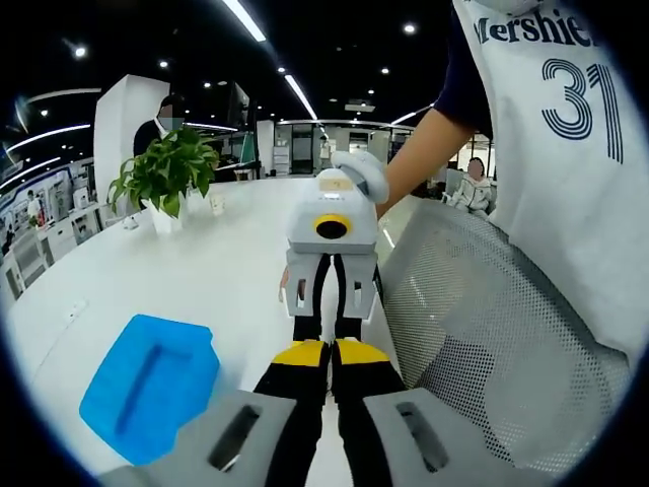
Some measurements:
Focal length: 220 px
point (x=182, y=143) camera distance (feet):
1.6
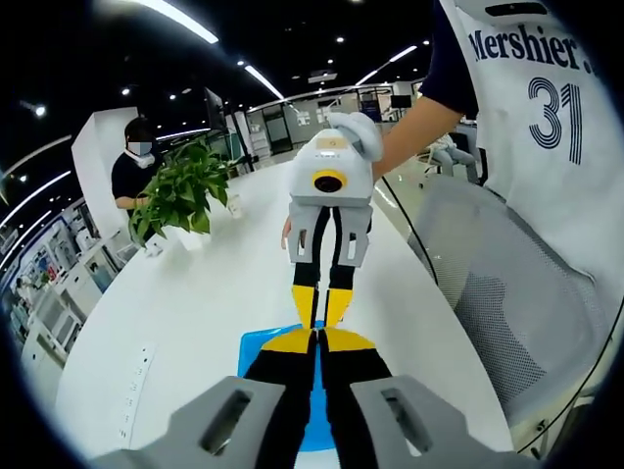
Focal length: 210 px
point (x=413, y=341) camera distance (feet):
0.8
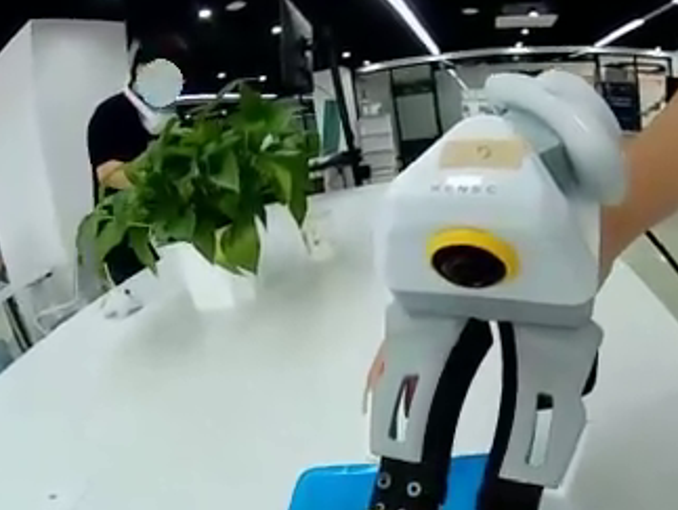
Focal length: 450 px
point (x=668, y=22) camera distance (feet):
13.0
